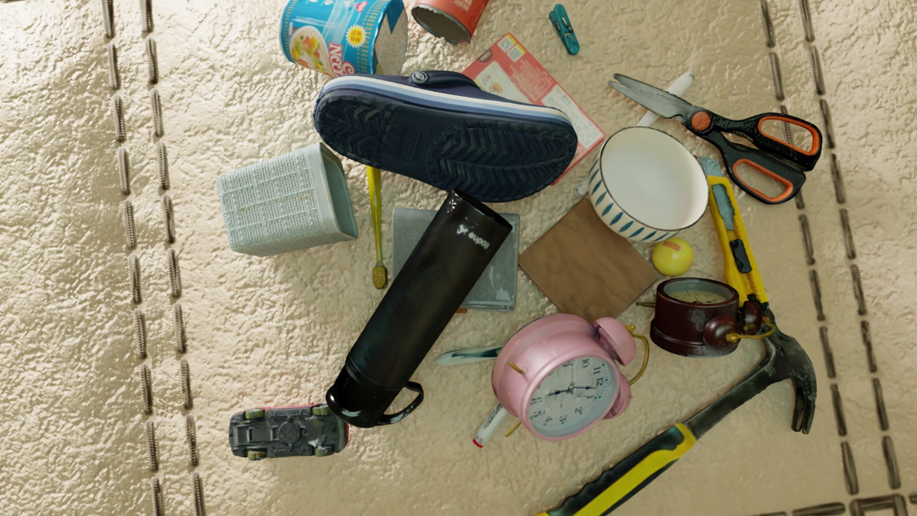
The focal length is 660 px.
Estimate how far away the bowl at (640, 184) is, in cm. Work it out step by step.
Edge pixels: (587, 188), (709, 188)
Physical size across the view ~ 12.1 cm
Size in the image = 709 - 587 = 122 px
Distance = focal length * physical size / size in the image = 660 * 12.1 / 122 = 65.5 cm
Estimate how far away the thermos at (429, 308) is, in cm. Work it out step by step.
Edge pixels: (482, 202), (356, 427)
Physical size across the view ~ 25.0 cm
Size in the image = sqrt((482 - 356)**2 + (427 - 202)**2) = 258 px
Distance = focal length * physical size / size in the image = 660 * 25.0 / 258 = 64.0 cm
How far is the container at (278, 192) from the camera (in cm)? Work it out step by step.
Edge pixels: (222, 215), (348, 187)
Physical size across the view ~ 12.9 cm
Size in the image = sqrt((348 - 222)**2 + (215 - 187)**2) = 129 px
Distance = focal length * physical size / size in the image = 660 * 12.9 / 129 = 66.0 cm
